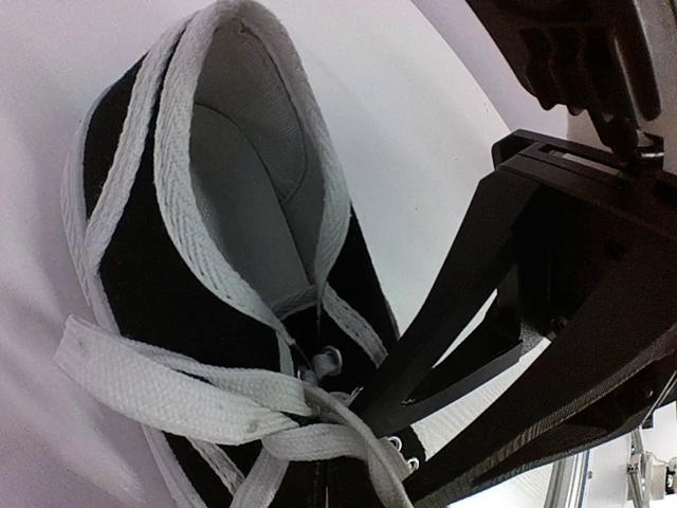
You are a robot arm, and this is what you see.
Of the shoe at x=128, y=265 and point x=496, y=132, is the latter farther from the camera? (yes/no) Yes
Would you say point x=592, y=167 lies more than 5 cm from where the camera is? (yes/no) Yes
